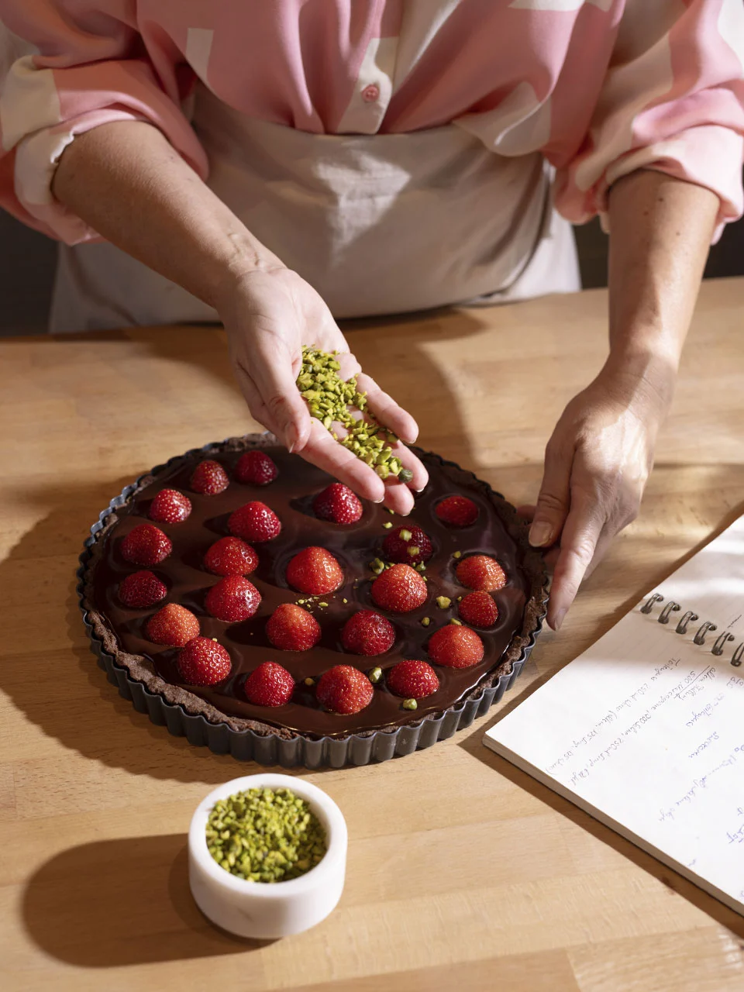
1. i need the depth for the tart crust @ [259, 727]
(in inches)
About 31.5 inches from the camera.
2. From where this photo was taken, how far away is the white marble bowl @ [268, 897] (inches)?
Looks like 28.0 inches.
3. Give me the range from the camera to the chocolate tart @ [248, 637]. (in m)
I'd estimate 0.852 metres.
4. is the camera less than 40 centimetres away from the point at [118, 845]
no
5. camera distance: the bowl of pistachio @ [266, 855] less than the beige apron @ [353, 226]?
yes
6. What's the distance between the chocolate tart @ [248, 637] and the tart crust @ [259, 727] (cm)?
Roughly 6.8 centimetres.
